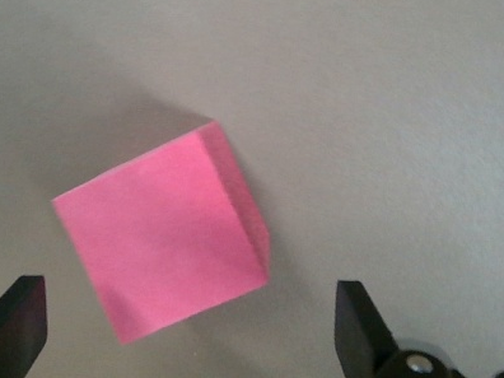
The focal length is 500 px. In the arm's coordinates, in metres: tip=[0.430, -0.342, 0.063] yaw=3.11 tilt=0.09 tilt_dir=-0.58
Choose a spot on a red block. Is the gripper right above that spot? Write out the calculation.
Red block: at (162, 247)
Where the gripper would land: (195, 294)
Offset right in the image ≈ -0.012 m
Offset up in the image ≈ 0.017 m
Image right, in the arm's axes = (cos(yaw), sin(yaw)) = (cos(3.11), sin(3.11)) = (-1.000, 0.032)
Image up, in the arm's axes = (-sin(yaw), cos(yaw)) = (-0.032, -1.000)
Move = offset right × image right + offset up × image up = -0.012 × (-1.000, 0.032) + 0.017 × (-0.032, -1.000) = (0.011, -0.017) m
Goal = tip + move = (0.430, -0.342) + (0.011, -0.017) = (0.441, -0.359) m
Length of the move = √(0.011² + (-0.017)²) = 0.02025 m
Lined up (within 0.02 m)? 0.02025 ≥ 0.02, so no
